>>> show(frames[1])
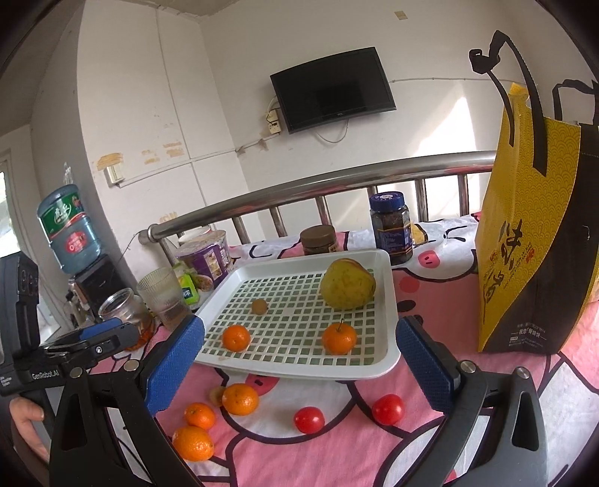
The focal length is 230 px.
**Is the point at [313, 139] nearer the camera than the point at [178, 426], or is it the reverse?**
the point at [178, 426]

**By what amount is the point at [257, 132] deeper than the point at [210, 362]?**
130 cm

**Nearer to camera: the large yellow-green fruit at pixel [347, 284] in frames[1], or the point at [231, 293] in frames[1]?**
the large yellow-green fruit at pixel [347, 284] in frames[1]

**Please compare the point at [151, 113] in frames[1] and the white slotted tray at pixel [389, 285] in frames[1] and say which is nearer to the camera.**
the white slotted tray at pixel [389, 285] in frames[1]

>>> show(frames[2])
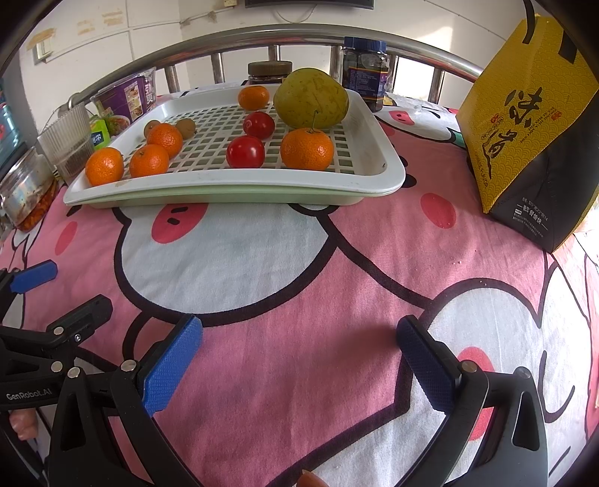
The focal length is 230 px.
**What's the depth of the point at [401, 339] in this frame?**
10 cm

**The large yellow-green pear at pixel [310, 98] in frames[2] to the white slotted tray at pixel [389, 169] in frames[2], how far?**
10 cm

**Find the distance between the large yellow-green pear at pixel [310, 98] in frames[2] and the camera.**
17 cm

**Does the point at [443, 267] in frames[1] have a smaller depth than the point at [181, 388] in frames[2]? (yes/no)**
no

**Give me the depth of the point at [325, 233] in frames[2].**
15 cm

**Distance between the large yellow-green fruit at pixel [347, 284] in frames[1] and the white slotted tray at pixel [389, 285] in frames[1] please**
6 cm

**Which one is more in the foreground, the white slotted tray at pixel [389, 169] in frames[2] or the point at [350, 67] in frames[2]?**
the white slotted tray at pixel [389, 169] in frames[2]

